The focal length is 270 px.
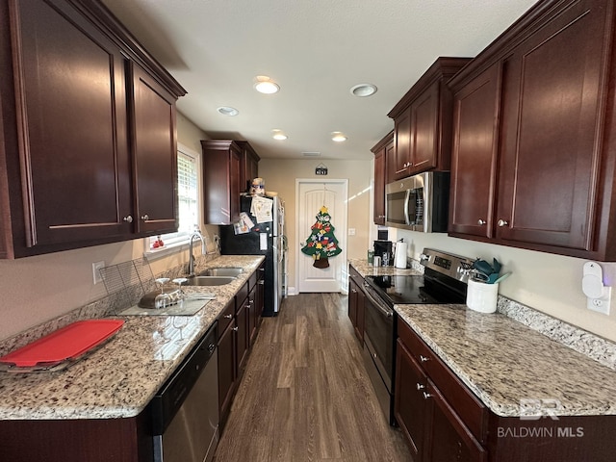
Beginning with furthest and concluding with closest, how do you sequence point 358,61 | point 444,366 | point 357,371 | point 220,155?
1. point 220,155
2. point 357,371
3. point 358,61
4. point 444,366

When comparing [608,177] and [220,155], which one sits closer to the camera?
[608,177]

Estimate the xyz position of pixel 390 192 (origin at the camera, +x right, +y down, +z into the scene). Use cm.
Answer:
(78, -36, 250)

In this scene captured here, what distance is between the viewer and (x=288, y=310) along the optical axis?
160 inches

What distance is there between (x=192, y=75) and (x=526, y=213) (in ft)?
6.87

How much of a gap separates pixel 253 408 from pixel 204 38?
2.50m

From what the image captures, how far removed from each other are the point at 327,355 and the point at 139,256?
6.70ft

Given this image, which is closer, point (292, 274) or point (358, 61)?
point (358, 61)

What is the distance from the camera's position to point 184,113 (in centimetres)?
252

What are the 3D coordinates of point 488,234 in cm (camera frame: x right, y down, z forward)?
(94, 2, 138)

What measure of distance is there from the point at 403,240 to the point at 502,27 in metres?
2.09

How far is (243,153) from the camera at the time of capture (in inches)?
140

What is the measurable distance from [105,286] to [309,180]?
11.7ft

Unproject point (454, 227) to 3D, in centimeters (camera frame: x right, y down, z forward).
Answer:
(94, -2, 169)

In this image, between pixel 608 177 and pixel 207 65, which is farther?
pixel 207 65

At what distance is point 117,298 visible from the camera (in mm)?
1618

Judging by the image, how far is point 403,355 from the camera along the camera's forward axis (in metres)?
1.63

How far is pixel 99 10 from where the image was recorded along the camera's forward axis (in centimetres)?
103

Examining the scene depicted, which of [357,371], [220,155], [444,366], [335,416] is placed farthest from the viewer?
[220,155]

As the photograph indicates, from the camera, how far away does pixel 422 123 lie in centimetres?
193

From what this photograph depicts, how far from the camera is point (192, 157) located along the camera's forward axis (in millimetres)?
2869

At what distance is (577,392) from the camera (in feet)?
2.96

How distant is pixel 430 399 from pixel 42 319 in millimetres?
1823
